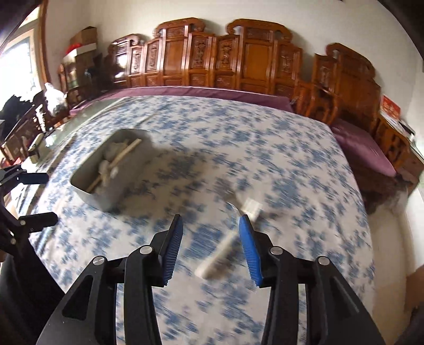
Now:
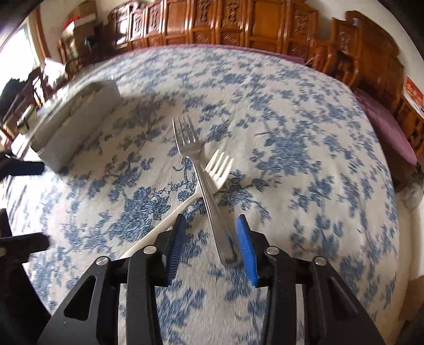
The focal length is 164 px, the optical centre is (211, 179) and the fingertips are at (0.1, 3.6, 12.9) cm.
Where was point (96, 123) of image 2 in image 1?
[137, 172]
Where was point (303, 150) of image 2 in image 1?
[296, 191]
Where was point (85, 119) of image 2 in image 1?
[132, 168]
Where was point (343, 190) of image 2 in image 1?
[323, 213]
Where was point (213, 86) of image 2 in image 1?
[230, 144]
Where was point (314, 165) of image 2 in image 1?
[303, 200]
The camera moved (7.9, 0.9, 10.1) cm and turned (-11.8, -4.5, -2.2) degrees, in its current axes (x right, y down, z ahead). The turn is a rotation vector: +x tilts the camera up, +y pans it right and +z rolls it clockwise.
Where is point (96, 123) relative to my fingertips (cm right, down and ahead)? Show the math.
Match in image 1: (137, 172)
Lens distortion: too large to triangulate
Depth ≈ 22.8 cm
Right of the camera ≈ -20.7 cm
Down from the camera ≈ -10.0 cm
Offset = (right, down, depth) - fingertips = (-20.7, -10.0, 22.8) - (0.1, 3.6, 12.9) = (-20.8, -13.6, 9.9) cm
Between the fingers? no
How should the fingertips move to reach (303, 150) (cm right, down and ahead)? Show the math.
Match in image 1: (296, 191)
Lens distortion: too large to triangulate
Depth ≈ 18.5 cm
Right of the camera ≈ 11.9 cm
Down from the camera ≈ -3.7 cm
Offset = (right, down, depth) - fingertips = (11.9, -3.7, 18.5) - (0.1, 3.6, 12.9) = (11.8, -7.3, 5.6) cm
Between the fingers? no
